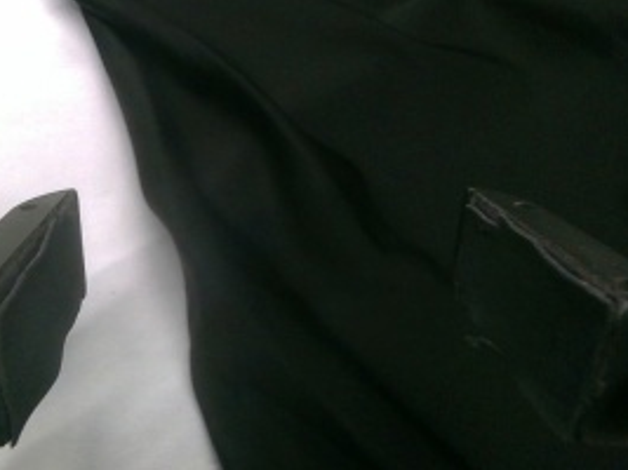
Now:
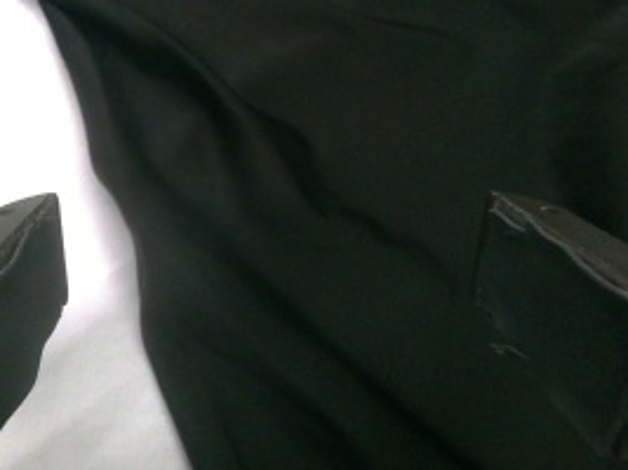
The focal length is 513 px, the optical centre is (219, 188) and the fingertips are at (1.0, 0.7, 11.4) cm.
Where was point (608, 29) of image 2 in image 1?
out of view
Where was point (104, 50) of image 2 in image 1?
[151, 68]
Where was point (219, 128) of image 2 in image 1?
[272, 149]
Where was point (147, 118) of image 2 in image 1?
[195, 138]
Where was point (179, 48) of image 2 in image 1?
[229, 63]
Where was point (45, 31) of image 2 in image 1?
[89, 47]
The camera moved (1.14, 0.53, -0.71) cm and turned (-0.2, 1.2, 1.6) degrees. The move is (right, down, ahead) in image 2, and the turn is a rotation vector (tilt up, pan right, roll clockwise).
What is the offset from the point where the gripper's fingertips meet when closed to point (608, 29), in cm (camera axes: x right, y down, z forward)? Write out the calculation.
In image 1: out of view, so can't triangulate
Depth ≈ 17.7 cm
Right of the camera ≈ 13.6 cm
Down from the camera ≈ -5.6 cm
From the fingertips = (right, down, depth) - fingertips = (13.6, -5.6, 17.7) - (1.0, 0.7, 11.4) = (12.6, -6.3, 6.3) cm
Would closing now pinch that exact spot? no
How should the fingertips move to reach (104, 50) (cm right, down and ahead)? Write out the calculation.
In image 1: (151, 68)
Lens distortion: small
Corrected for the turn = (151, 68) rotated by (0.2, -1.2, -1.6) degrees = (137, 68)
Parallax in x = 137 - 104 = 33 px
Pixels from centre = 137 - 219 = -82 px
Depth = (focal length * move right - pixels from centre * move ahead) / parallax = (513 * 1.14 - (-82) * (-0.71)) / 33 = (584.82 - 58.22) / 33 = 526.6 / 33 = 16.0 cm
Right of the camera = (x - centre x) * depth / focal length = (104 - 219) * 16.0 / 513 = -3.6 cm
Down from the camera = (y - centre y) * depth / focal length = (50 - 188) * 16.0 / 513 = -4.3 cm
From the fingertips = (right, down, depth) - fingertips = (-3.6, -4.3, 16.0) - (1.0, 0.7, 11.4) = (-4.6, -5.0, 4.6) cm
Would closing now pinch that exact spot? no
